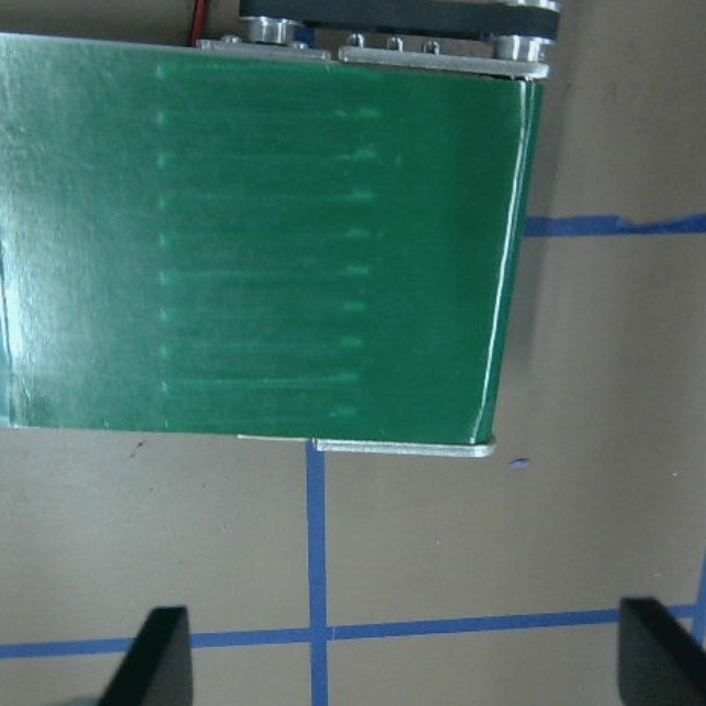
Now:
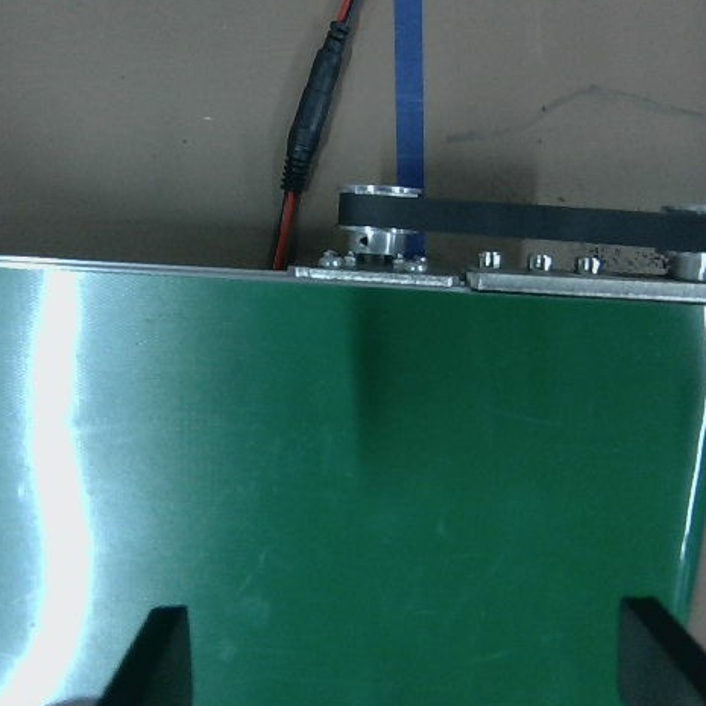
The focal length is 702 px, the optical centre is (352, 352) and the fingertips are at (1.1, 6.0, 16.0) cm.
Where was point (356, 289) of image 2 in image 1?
[250, 58]
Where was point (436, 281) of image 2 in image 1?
[313, 54]
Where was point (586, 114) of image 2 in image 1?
out of view
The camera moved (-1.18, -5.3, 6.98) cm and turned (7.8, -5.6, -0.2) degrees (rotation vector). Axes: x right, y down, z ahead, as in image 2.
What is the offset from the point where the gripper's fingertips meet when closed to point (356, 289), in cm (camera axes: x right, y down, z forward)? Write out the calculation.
In image 1: (250, 58)
Lens distortion: small
With the camera's turn undone = (250, 58) rotated by (-7.8, 5.6, 0.2) degrees = (323, 167)
Parallax in y = 167 - 289 = -122 px
Pixels from centre = 167 - 352 = -185 px
Depth = (focal length * move down - pixels from centre * move ahead) / parallax = (702 * (-5.3) - (-185) * 6.98) / (-122) = (-3720.6 - (-1291.3)) / (-122) = -2429.3 / (-122) = 19.9 cm
Right of the camera = (x - centre x) * depth / focal length = (356 - 352) * 19.9 / 702 = 0.1 cm
Down from the camera = (y - centre y) * depth / focal length = (289 - 352) * 19.9 / 702 = -1.8 cm
Offset = (right, down, depth) - fingertips = (0.1, -1.8, 19.9) - (1.1, 6.0, 16.0) = (-1.0, -7.8, 3.9) cm
Between the fingers? no
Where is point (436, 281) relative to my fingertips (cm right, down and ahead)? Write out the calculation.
In image 1: (313, 54)
Lens distortion: small
With the camera's turn undone = (313, 54) rotated by (-7.8, 5.6, 0.2) degrees = (383, 161)
Parallax in y = 161 - 281 = -120 px
Pixels from centre = 161 - 352 = -191 px
Depth = (focal length * move down - pixels from centre * move ahead) / parallax = (702 * (-5.3) - (-191) * 6.98) / (-120) = (-3720.6 - (-1333.18)) / (-120) = -2387.42 / (-120) = 19.9 cm
Right of the camera = (x - centre x) * depth / focal length = (436 - 352) * 19.9 / 702 = 2.4 cm
Down from the camera = (y - centre y) * depth / focal length = (281 - 352) * 19.9 / 702 = -2.0 cm
Offset = (right, down, depth) - fingertips = (2.4, -2.0, 19.9) - (1.1, 6.0, 16.0) = (1.3, -8.0, 3.9) cm
Between the fingers? no
